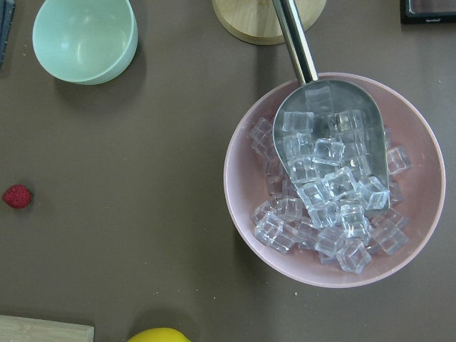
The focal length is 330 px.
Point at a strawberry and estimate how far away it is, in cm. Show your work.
Position in the image: (18, 196)
Edge pixels: (9, 188), (27, 206)
Span in the image = sqrt((27 - 9)^2 + (206 - 188)^2) = 25 px
Real span ≈ 3.2 cm
Depth = focal length * real span / span in the image = 330 * 3.2 / 25 = 42.2 cm
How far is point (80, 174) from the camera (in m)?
0.444
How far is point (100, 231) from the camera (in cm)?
43.2
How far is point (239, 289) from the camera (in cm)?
39.9
